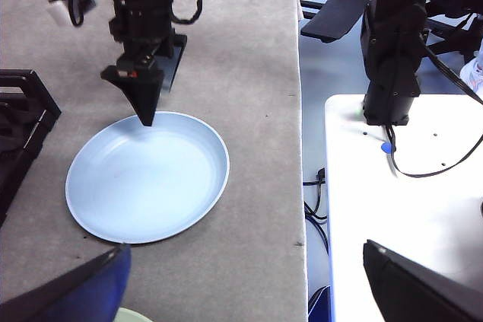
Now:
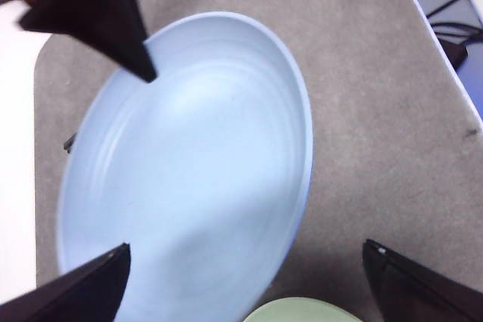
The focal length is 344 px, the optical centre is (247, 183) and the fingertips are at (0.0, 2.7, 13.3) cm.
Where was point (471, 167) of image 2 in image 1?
[290, 265]
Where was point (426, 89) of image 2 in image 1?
[285, 206]
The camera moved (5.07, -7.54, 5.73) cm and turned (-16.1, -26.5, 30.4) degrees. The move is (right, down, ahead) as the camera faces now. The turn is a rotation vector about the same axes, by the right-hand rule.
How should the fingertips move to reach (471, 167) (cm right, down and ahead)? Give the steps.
In image 1: (290, 265)
Lens distortion: small
With the camera's turn undone = (290, 265) rotated by (16.1, 26.5, -30.4) degrees = (484, 89)
Disparity in y = 89 − 167 = -78 px
Pixels from centre = 89 − 183 = -94 px
Depth = (focal length × move down − pixels from centre × move ahead) / disparity = (344 × (-7.54) − (-94) × 5.73) / (-78) = (-2593.76 − (-538.62)) / (-78) = -2055.14 / (-78) = 26.3 cm
Right of the camera = (x − centre x) × depth / focal length = (471 − 247) × 26.3 / 344 = 17.1 cm
Down from the camera = (y − centre y) × depth / focal length = (167 − 183) × 26.3 / 344 = -1.2 cm
Offset = (right, down, depth) − fingertips = (17.1, -1.2, 26.3) − (0.0, 2.7, 13.3) = (17.1, -3.9, 13.0) cm
Between the fingers? no
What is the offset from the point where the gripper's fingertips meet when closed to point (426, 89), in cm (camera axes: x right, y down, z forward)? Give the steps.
In image 1: (285, 206)
Lens distortion: small
With the camera's turn undone = (285, 206) rotated by (16.1, 26.5, -30.4) degrees = (445, 30)
Disparity in y = 30 − 89 = -59 px
Pixels from centre = 30 − 183 = -153 px
Depth = (focal length × move down − pixels from centre × move ahead) / disparity = (344 × (-7.54) − (-153) × 5.73) / (-59) = (-2593.76 − (-876.69)) / (-59) = -1717.07 / (-59) = 29.1 cm
Right of the camera ≈ 15.0 cm
Down from the camera ≈ -7.8 cm
Offset = (right, down, depth) − fingertips = (15.0, -7.8, 29.1) − (0.0, 2.7, 13.3) = (15.0, -10.5, 15.8) cm
Between the fingers? no
